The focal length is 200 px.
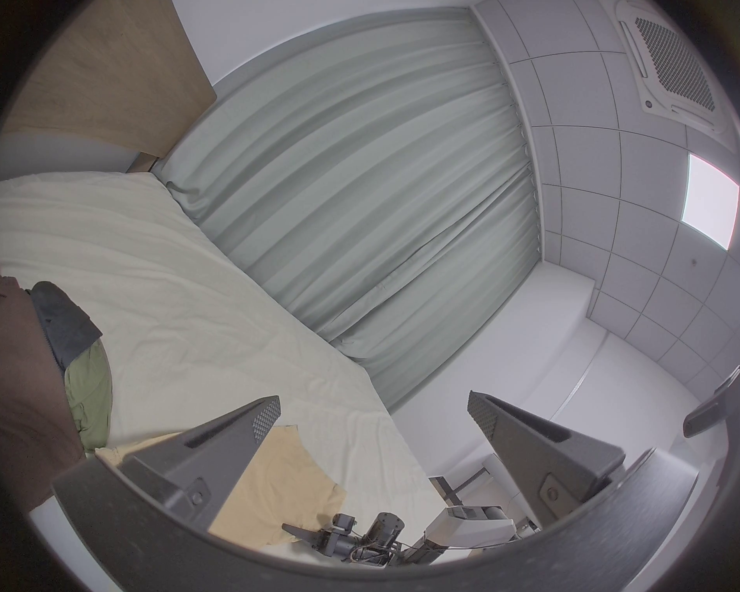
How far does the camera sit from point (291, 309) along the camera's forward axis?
47.77 inches

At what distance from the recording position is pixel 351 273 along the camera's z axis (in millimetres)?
1288

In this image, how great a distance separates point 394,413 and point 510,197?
247.7 centimetres

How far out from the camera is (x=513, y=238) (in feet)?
5.781

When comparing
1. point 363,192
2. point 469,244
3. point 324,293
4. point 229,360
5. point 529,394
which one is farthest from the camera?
point 529,394

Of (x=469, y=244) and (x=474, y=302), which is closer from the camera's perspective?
(x=469, y=244)

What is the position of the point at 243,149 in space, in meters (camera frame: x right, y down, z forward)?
(-0.605, -0.700, 0.738)

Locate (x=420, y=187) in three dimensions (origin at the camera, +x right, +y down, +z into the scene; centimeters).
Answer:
(31.9, -69.3, 118.2)

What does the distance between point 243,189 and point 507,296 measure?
8.745 ft

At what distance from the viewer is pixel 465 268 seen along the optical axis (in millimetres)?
1628

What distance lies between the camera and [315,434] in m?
0.545

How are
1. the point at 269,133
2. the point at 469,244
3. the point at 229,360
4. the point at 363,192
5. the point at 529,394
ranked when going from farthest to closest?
the point at 529,394 > the point at 469,244 > the point at 363,192 > the point at 269,133 > the point at 229,360

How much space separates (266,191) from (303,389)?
0.951 m

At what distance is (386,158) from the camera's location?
1.050m

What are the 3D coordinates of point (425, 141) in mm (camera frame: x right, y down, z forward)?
(353, -974, 1066)

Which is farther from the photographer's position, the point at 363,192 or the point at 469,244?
the point at 469,244

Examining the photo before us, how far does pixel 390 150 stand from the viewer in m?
1.017

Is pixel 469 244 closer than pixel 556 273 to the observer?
Yes

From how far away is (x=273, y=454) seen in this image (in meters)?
0.362

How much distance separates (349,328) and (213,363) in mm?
1134

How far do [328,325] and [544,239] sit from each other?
269.3 centimetres

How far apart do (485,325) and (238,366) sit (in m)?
2.370

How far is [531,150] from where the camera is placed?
4.463 ft
